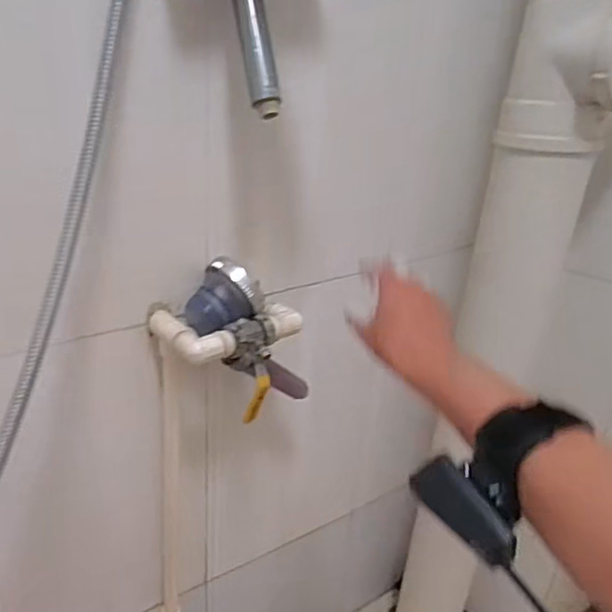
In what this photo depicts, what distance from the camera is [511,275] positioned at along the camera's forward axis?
0.87m

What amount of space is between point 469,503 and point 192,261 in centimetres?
42.1

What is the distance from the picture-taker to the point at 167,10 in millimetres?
579

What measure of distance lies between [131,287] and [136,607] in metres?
0.48

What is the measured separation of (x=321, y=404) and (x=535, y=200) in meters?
0.41

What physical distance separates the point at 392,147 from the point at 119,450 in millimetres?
527

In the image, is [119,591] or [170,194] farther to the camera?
[119,591]

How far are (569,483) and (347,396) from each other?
654 mm

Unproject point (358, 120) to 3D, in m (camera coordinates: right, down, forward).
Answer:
(0.057, -0.223, 0.793)

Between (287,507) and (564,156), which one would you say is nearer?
(564,156)

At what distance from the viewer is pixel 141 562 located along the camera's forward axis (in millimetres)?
821

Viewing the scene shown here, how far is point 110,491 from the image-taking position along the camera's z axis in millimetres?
748

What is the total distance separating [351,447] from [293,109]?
55.7 cm

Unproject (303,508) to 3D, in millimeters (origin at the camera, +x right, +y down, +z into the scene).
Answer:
(-6, 344, 1018)

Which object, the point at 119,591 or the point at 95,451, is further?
the point at 119,591

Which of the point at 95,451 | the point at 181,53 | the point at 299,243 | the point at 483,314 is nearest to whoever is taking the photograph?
the point at 181,53

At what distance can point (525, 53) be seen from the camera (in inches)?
30.25

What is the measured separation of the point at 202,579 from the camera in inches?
34.63

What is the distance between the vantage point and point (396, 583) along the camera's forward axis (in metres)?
1.13

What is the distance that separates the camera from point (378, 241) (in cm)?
86.2

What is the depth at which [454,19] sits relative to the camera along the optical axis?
2.710 ft

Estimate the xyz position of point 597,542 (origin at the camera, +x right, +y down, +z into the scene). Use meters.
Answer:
(0.144, 0.120, 0.324)

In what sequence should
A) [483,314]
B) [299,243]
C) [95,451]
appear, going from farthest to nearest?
[483,314] > [299,243] > [95,451]
